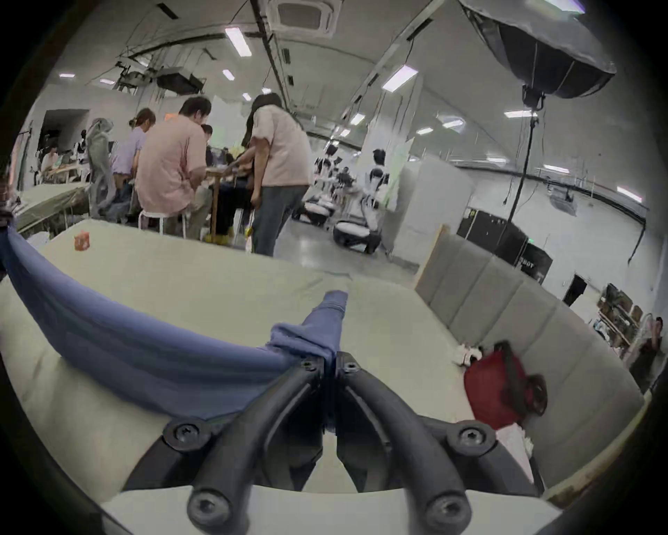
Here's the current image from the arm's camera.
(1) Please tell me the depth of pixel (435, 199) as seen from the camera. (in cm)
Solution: I'd say 261.2 cm.
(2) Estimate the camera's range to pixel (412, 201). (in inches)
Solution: It's about 104.4 in away.
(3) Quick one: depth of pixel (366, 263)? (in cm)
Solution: The camera is 265.8 cm from pixel (366, 263).
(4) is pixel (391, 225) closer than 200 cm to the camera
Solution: no
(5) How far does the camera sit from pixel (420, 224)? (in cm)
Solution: 277.8 cm from the camera.
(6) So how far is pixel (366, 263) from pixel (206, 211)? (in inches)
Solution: The distance is about 79.7 in.
